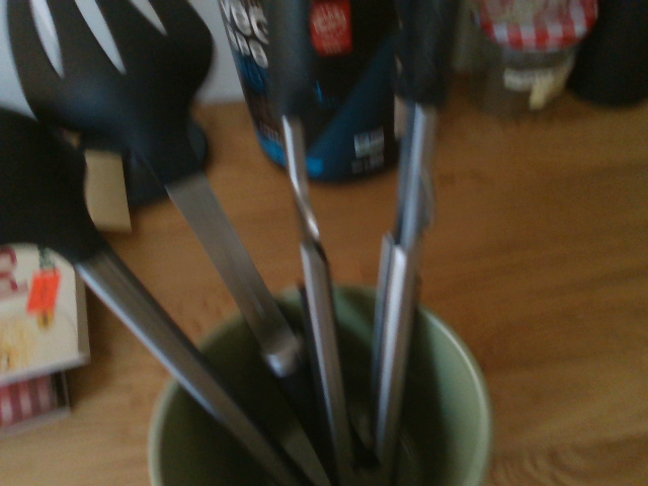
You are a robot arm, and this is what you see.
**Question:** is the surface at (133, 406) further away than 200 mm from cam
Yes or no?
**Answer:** Yes

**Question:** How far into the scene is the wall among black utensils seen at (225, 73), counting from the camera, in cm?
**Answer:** 49.1 cm

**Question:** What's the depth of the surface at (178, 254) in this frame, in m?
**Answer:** 0.445 m

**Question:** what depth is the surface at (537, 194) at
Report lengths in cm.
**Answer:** 45.1 cm

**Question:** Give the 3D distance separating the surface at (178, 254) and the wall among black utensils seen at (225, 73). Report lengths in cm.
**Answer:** 15.3 cm

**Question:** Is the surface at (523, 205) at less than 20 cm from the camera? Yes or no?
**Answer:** No

